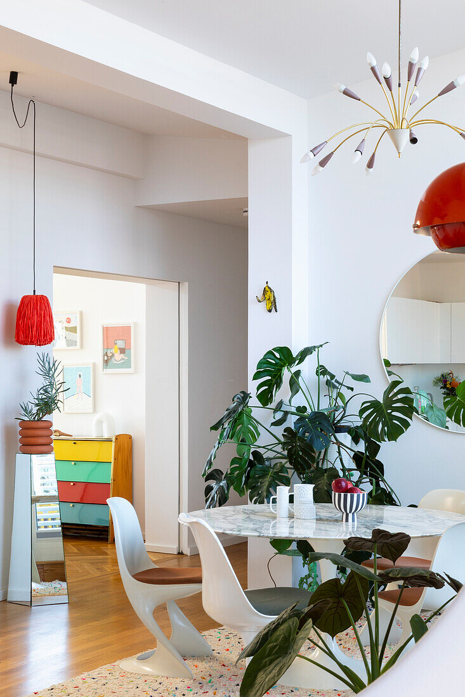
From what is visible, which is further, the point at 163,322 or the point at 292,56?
the point at 163,322

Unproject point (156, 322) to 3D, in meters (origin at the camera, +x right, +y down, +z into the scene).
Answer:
(-0.69, -0.24, 6.66)

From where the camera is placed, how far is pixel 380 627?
352 centimetres

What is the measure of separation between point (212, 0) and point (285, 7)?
39cm

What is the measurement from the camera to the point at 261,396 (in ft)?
14.4

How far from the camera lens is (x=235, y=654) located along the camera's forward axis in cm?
381

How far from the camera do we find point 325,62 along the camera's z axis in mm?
4406

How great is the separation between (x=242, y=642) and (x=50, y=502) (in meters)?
1.62

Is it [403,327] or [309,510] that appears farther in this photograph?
[403,327]

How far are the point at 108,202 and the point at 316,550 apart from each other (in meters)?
3.65

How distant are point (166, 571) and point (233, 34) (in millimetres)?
2822

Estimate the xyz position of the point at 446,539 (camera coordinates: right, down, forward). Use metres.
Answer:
(0.80, 0.71, 2.75)

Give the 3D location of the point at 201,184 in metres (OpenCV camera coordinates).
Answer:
(-0.25, -1.33, 5.94)

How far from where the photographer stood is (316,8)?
376 cm

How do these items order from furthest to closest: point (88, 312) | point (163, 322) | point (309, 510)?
1. point (88, 312)
2. point (163, 322)
3. point (309, 510)

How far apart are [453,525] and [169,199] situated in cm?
394

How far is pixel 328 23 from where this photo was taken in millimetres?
3938

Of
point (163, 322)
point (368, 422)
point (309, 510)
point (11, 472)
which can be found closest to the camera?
point (309, 510)

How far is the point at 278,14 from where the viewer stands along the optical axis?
12.5 ft

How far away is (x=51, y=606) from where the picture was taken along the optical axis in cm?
477

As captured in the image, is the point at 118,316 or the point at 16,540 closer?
the point at 16,540

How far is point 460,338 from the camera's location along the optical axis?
425 centimetres

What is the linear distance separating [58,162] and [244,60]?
72.8 inches
